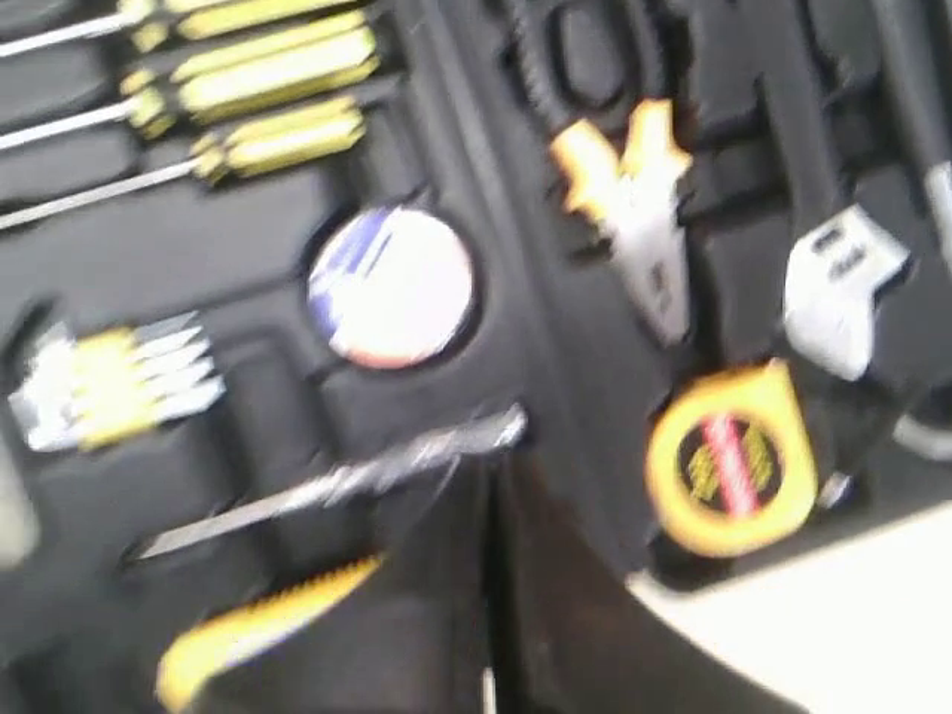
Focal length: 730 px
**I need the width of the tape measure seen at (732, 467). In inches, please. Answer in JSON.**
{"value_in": 2.5}

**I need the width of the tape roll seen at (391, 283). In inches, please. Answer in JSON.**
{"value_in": 2.2}

